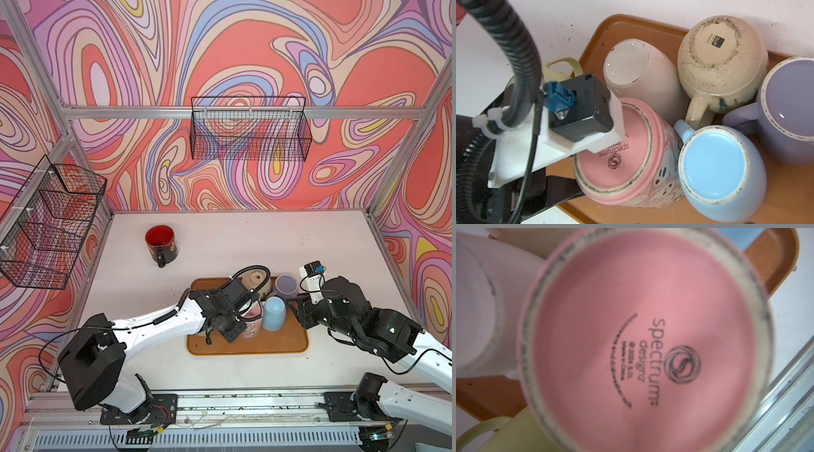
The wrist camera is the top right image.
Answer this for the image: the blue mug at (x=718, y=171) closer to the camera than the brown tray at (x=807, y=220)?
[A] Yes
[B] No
A
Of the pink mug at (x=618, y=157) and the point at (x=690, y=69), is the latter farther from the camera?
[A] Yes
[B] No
A
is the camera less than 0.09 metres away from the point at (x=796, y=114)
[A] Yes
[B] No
B
